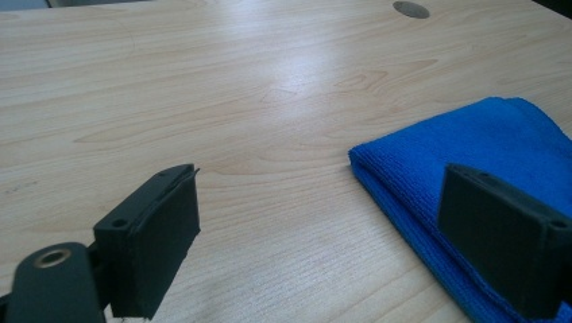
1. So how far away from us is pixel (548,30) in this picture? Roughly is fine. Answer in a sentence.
Pixel (548,30) lies at roughly 0.40 m from the camera.
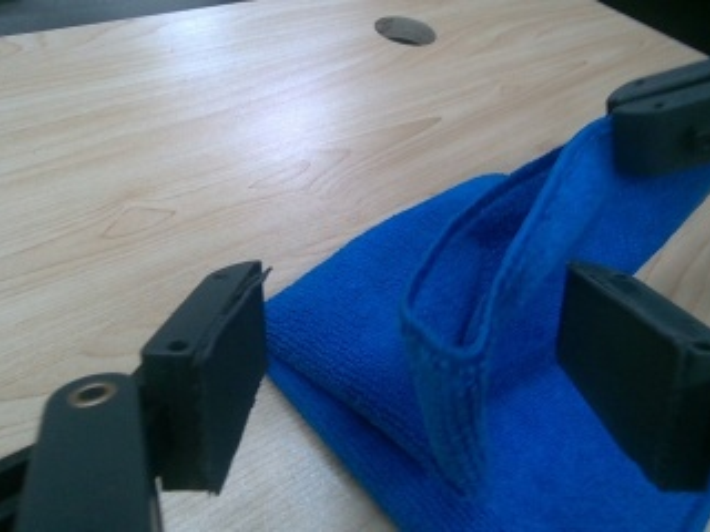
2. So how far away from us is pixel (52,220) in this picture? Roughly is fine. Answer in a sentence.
Pixel (52,220) lies at roughly 0.21 m from the camera.
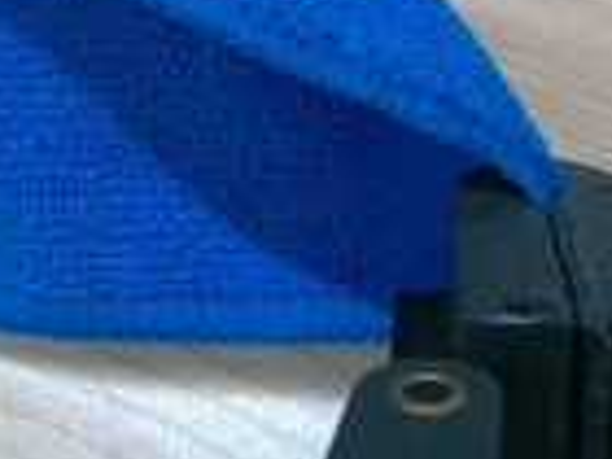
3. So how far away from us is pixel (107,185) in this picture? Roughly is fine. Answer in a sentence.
Pixel (107,185) lies at roughly 0.12 m from the camera.
